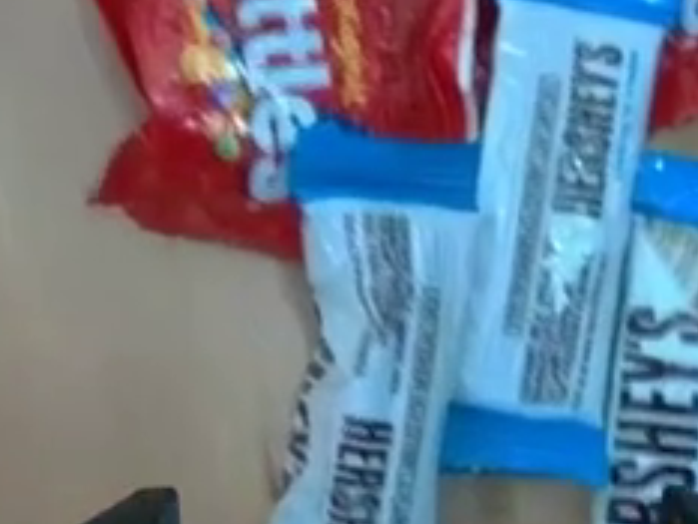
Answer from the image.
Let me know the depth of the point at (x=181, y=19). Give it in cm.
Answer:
Its depth is about 15.9 centimeters.
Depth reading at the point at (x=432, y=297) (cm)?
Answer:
The depth is 15.6 centimeters.
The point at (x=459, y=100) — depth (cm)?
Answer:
About 16.9 centimeters.
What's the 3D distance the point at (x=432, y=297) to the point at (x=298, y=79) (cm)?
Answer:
Approximately 4.1 centimeters.
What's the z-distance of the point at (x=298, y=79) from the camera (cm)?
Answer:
Estimated at 16.0 centimeters.
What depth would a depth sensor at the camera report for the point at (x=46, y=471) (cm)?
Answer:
It's 16.3 centimeters away.
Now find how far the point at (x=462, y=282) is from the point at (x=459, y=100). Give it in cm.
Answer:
Close to 3.2 centimeters.
